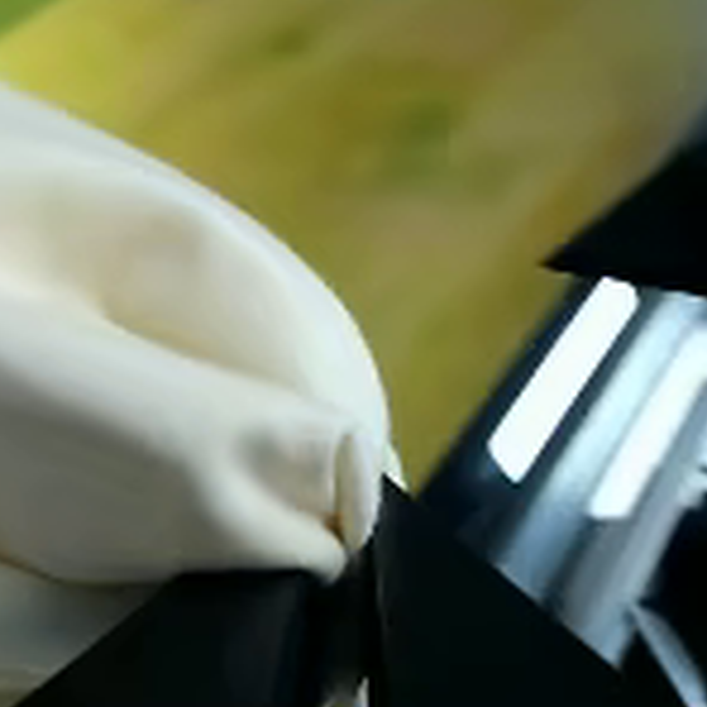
Can you tell if the spot at x=604, y=346 is more than 150 centimeters away from the camera? Return a boolean. false
What is the distance between the camera and the spot at x=370, y=269? A rough figure will do. Answer in a sentence. The spot at x=370, y=269 appears at a camera distance of 66 centimeters.
How much distance separates the camera from the spot at x=523, y=102? A rough figure will do. Answer in a sentence. From the lens, the spot at x=523, y=102 is about 78 centimeters away.
For this image, determine the depth of the spot at x=551, y=179. A rough figure will do. Answer in a sentence. The depth of the spot at x=551, y=179 is 80 centimeters.
Let me know the depth of the spot at x=83, y=21. A rough figure will do. Answer in a sentence. In camera coordinates, the spot at x=83, y=21 has a depth of 54 centimeters.
If I drew a straight line from the spot at x=551, y=179 to the spot at x=604, y=346, how long would it be? A rough figure will do. Answer in a sentence. The spot at x=551, y=179 and the spot at x=604, y=346 are 12 centimeters apart.
Roughly how far is the spot at x=370, y=107 from the spot at x=212, y=136 in the actual scene? A rough figure will do. Answer in a sentence. The actual distance between the spot at x=370, y=107 and the spot at x=212, y=136 is close to 12 centimeters.
how far away is the spot at x=370, y=107 from the camera in this shot
A rough figure will do. Answer in a sentence. In camera coordinates, the spot at x=370, y=107 has a depth of 67 centimeters.
